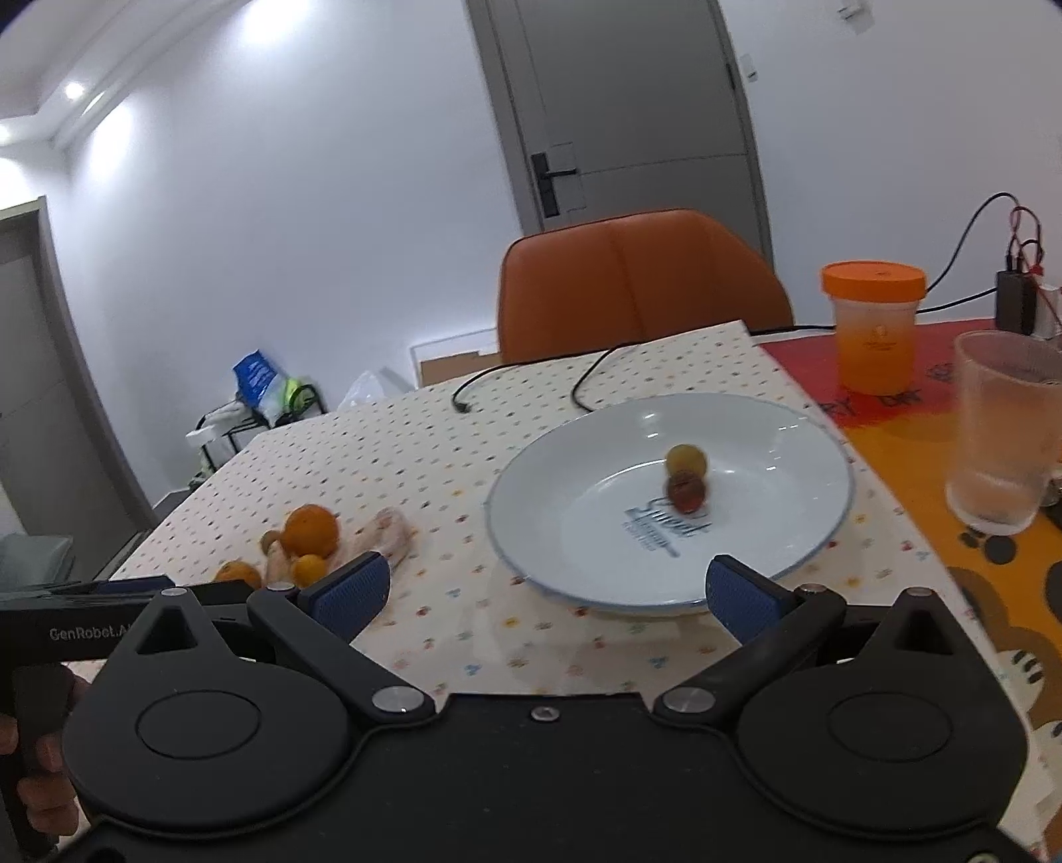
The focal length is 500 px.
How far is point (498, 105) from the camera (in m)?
1.44
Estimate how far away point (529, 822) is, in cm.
3.8
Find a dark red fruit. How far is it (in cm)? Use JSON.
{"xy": [685, 493], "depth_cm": 27.4}
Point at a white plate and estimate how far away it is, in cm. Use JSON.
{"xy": [764, 425], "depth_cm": 30.7}
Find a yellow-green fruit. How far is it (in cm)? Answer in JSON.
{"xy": [685, 459], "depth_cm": 30.0}
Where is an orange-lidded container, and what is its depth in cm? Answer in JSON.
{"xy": [871, 326], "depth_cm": 34.3}
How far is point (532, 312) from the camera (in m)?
0.67
